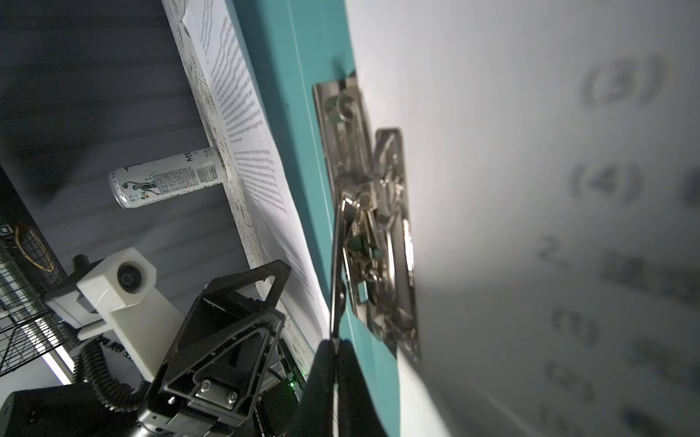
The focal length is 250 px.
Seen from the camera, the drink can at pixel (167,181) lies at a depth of 36.3 centimetres.
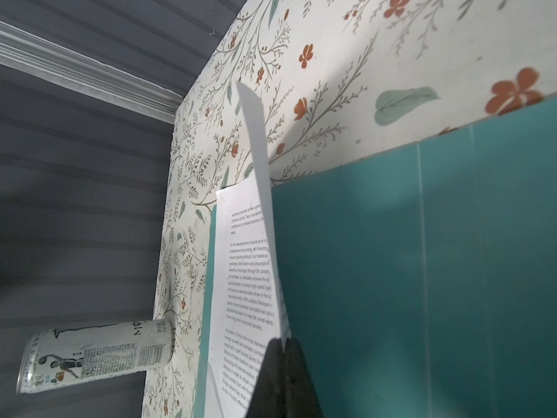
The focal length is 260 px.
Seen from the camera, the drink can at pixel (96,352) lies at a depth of 29.5 centimetres.
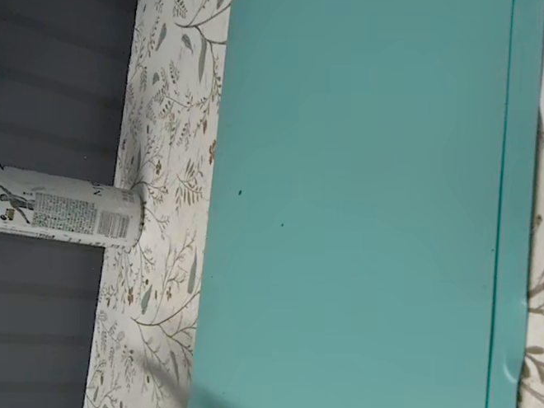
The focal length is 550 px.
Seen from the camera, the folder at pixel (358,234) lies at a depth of 26.9 centimetres.
